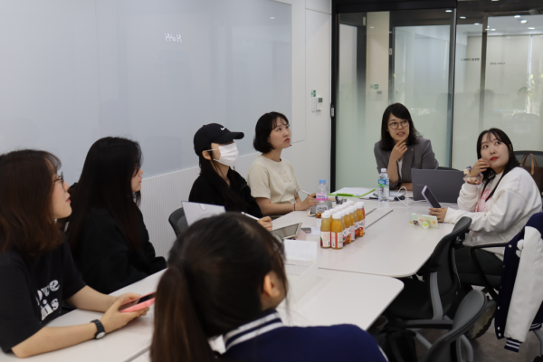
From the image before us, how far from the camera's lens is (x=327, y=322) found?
5.88 ft

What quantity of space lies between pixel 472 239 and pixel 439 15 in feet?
13.0

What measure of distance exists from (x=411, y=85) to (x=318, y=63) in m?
1.22

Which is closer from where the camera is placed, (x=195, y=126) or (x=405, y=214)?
(x=405, y=214)

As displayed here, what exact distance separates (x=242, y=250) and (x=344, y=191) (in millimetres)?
3233

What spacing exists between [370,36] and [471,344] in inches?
183

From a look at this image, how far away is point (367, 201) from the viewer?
3.89 metres

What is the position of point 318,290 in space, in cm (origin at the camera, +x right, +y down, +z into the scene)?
(19, 44, 207)

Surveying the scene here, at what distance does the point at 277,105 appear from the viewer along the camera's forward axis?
560 centimetres

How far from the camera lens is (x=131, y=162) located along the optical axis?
2.30 metres

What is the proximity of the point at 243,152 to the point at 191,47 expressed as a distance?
1.23 meters

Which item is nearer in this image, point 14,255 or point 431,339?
point 14,255

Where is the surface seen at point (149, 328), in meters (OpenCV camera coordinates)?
(-0.42, 0.51, 1.76)

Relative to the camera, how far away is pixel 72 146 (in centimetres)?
321

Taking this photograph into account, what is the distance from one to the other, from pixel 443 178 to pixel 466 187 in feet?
1.05

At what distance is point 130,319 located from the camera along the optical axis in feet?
5.77

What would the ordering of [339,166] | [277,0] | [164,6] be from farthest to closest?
[339,166] > [277,0] > [164,6]

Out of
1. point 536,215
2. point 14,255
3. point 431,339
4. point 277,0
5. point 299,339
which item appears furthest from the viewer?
point 277,0

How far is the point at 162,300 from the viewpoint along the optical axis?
92 cm

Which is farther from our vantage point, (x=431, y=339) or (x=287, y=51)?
(x=287, y=51)

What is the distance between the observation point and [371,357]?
1070mm

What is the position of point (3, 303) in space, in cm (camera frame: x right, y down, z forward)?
(-79, 36, 152)

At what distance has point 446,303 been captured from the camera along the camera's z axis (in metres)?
2.70
